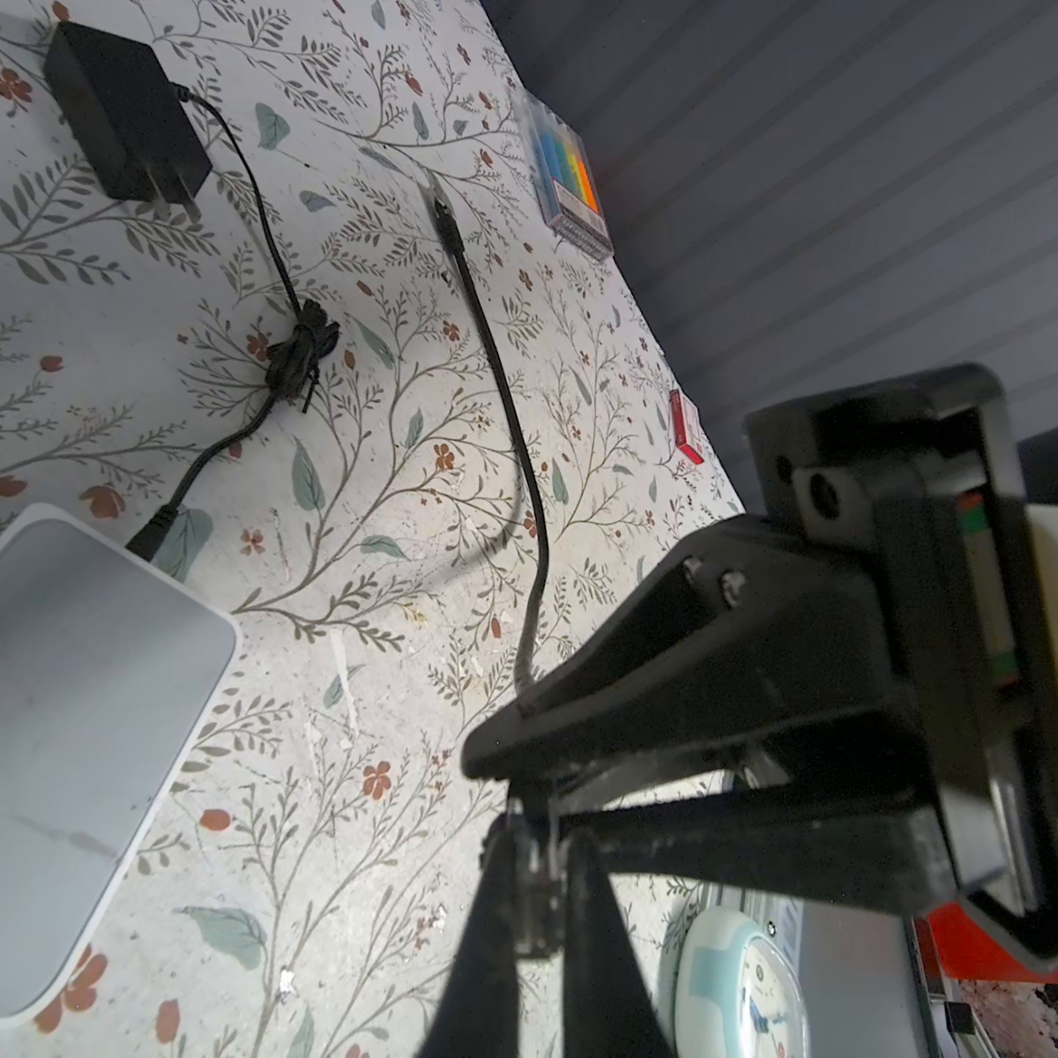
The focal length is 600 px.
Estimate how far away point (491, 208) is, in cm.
47.0
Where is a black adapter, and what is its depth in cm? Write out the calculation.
Position in the image: (119, 100)
Edges: (78, 143), (176, 92)
Span in the image = √((176 - 78)² + (143 - 92)²) = 110 px
Real span ≈ 4.2 cm
Distance from the camera = focal length · real span / span in the image = 600 · 4.2 / 110 = 22.9 cm
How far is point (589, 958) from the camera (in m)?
0.069
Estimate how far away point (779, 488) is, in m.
0.125
